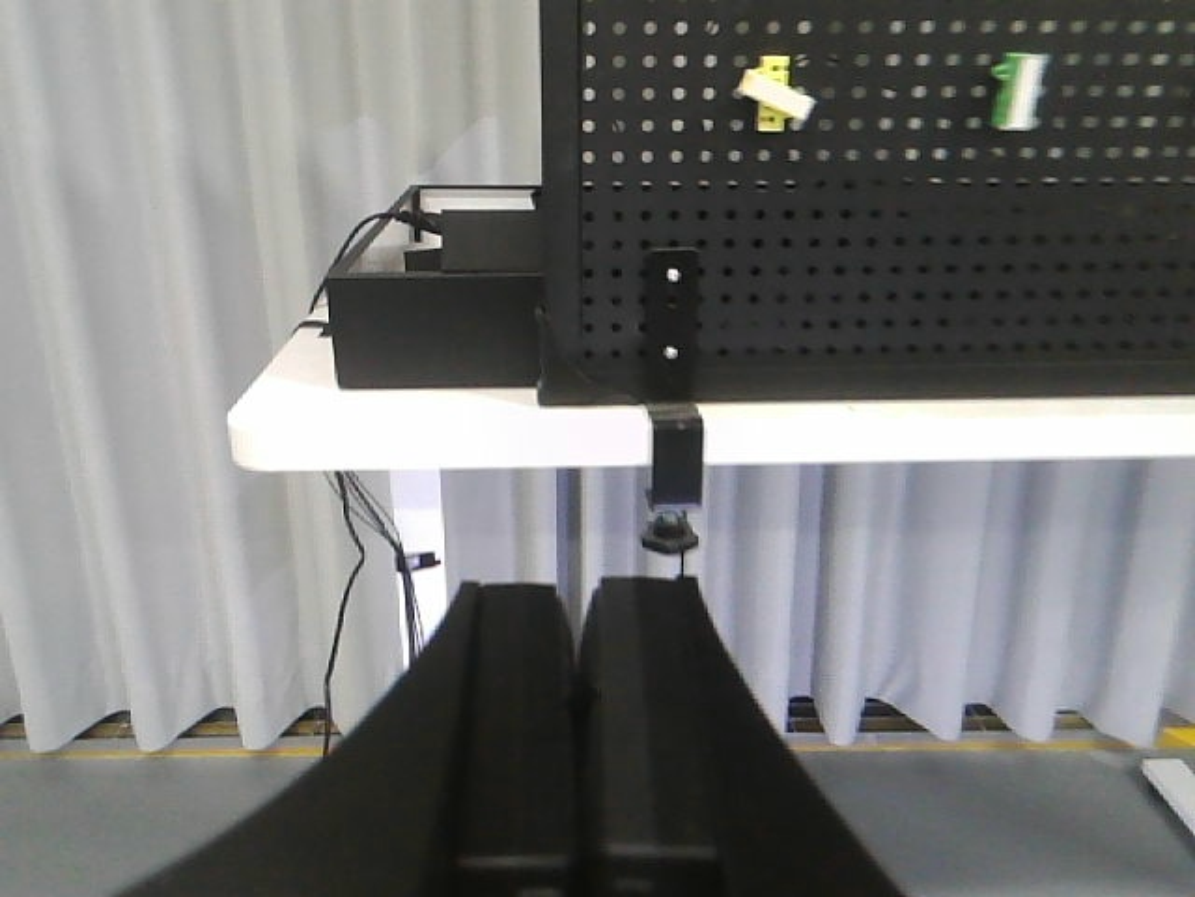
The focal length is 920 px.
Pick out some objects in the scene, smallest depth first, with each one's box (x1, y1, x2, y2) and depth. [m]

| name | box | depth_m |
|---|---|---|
| green and white object | [991, 52, 1049, 131] | 0.475 |
| yellow object | [756, 54, 792, 133] | 0.484 |
| black pegboard | [541, 0, 1195, 402] | 0.513 |
| black clamp | [640, 249, 704, 559] | 0.523 |
| black box | [327, 187, 543, 389] | 0.563 |
| white curtain | [0, 0, 1195, 749] | 1.189 |
| yellow object | [1156, 727, 1195, 748] | 1.516 |

